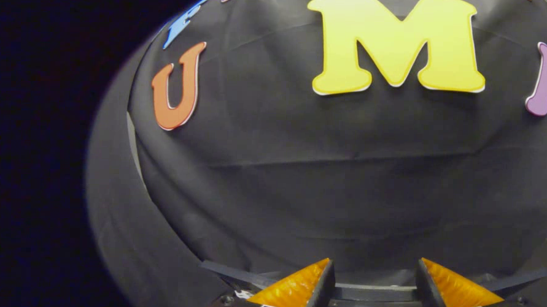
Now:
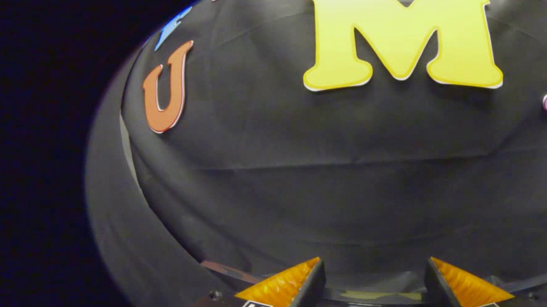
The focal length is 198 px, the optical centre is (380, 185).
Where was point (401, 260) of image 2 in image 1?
[397, 256]
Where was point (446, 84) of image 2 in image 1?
[435, 89]
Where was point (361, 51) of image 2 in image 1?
[362, 61]
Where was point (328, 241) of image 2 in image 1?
[327, 237]
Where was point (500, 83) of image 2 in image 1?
[482, 88]
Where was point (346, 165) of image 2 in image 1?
[347, 162]
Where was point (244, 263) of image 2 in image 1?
[244, 261]
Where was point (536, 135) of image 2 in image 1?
[521, 134]
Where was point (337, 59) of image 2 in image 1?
[342, 67]
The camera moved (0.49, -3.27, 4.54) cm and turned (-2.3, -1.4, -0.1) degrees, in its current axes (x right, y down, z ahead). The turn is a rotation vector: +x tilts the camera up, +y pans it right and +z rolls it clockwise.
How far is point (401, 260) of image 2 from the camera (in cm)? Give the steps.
Match in image 1: (397, 256)
Lens distortion: too large to triangulate
Depth by eye ≈ 63.2 cm
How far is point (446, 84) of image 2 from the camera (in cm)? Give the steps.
Match in image 1: (435, 89)
Lens distortion: too large to triangulate
Depth by eye ≈ 30.7 cm
